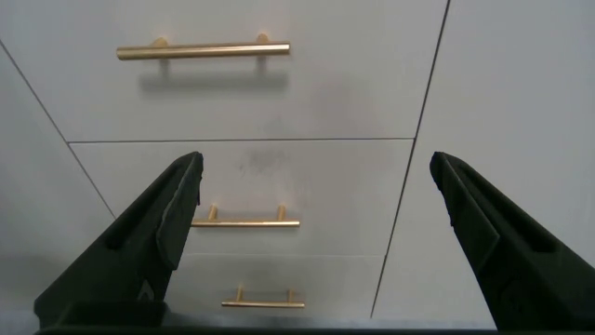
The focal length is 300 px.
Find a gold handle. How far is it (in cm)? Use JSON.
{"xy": [160, 50], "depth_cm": 24.1}
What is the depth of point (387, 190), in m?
0.394
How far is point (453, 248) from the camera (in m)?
0.490
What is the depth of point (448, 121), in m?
0.324
